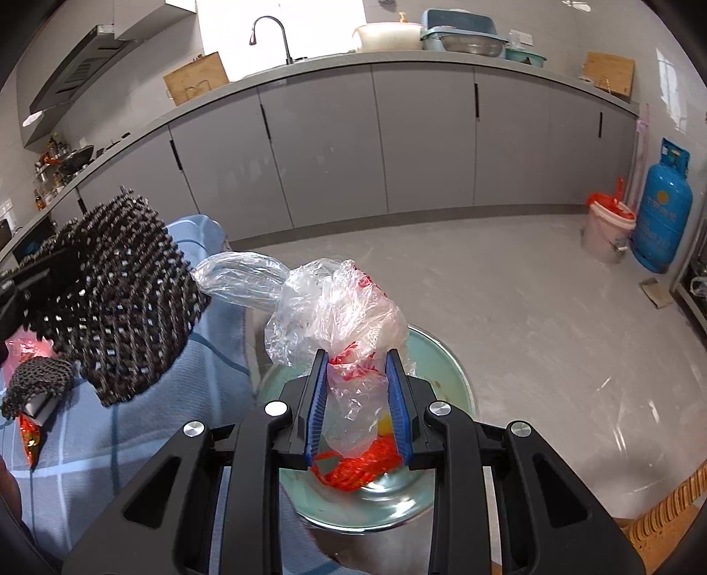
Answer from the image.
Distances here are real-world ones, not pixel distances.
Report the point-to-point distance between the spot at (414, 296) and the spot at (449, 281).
5.7 inches

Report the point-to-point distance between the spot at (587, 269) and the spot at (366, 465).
46.7 inches

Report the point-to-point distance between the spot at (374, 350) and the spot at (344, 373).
0.6 inches

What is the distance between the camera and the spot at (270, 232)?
46.5 inches

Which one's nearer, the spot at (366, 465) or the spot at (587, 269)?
The spot at (366, 465)

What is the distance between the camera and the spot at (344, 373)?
4.4 inches

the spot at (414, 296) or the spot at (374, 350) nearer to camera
The spot at (374, 350)

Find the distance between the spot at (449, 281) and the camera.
35.9 inches

